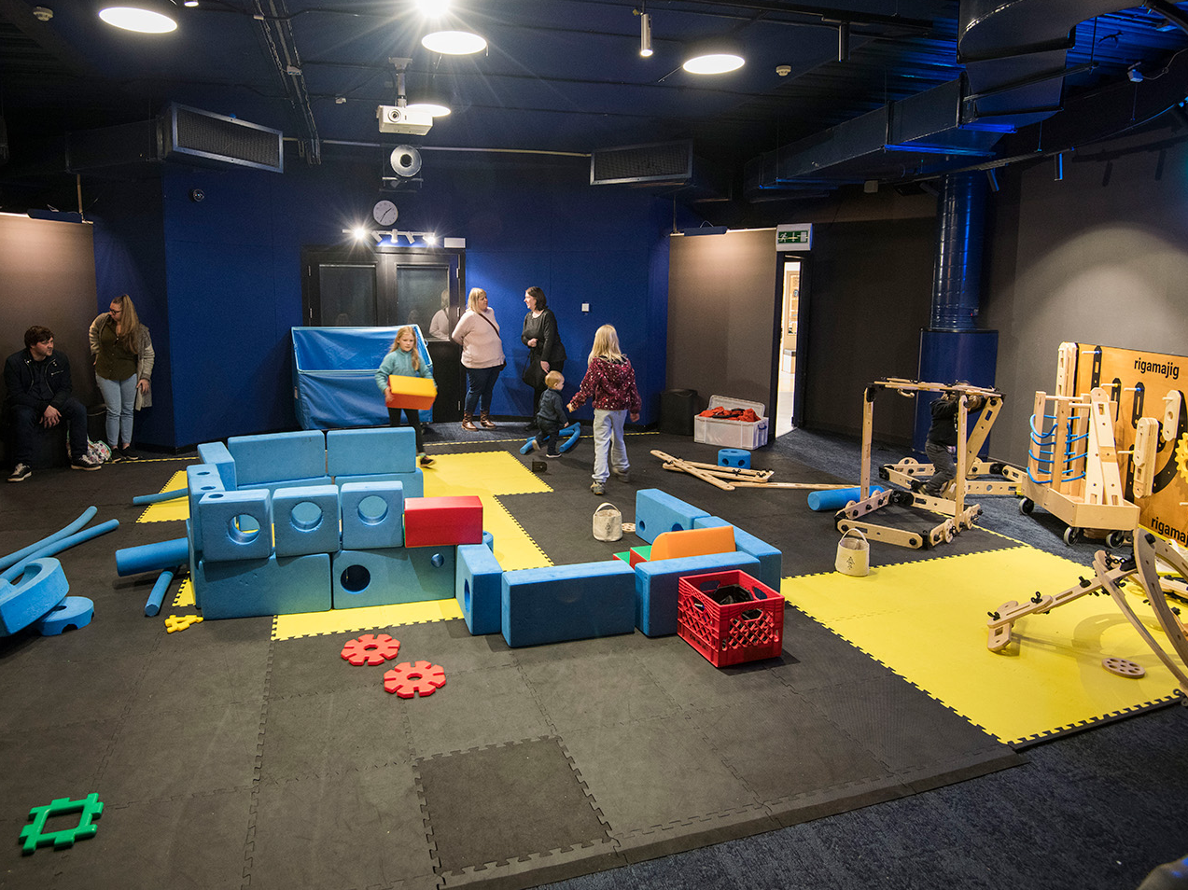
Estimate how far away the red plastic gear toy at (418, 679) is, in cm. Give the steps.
Endpoints: (383, 684), (446, 678)
Actual span: about 33.5 cm
Span in the image = sqrt((446 - 383)^2 + (684 - 678)^2) = 63 px
Focal length: about 720 px
Distance = focal length * actual span / span in the image = 720 * 33.5 / 63 = 382.9 cm
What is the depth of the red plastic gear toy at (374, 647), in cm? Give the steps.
Endpoints: (341, 651), (398, 650)
Actual span: about 33.2 cm
Span in the image = sqrt((398 - 341)^2 + (651 - 650)^2) = 57 px
Distance = focal length * actual span / span in the image = 720 * 33.2 / 57 = 419.4 cm
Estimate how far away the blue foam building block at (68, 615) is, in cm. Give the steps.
Endpoints: (35, 624), (93, 606)
Actual span: about 37.7 cm
Span in the image = sqrt((93 - 35)^2 + (624 - 606)^2) = 61 px
Distance = focal length * actual span / span in the image = 720 * 37.7 / 61 = 445.0 cm
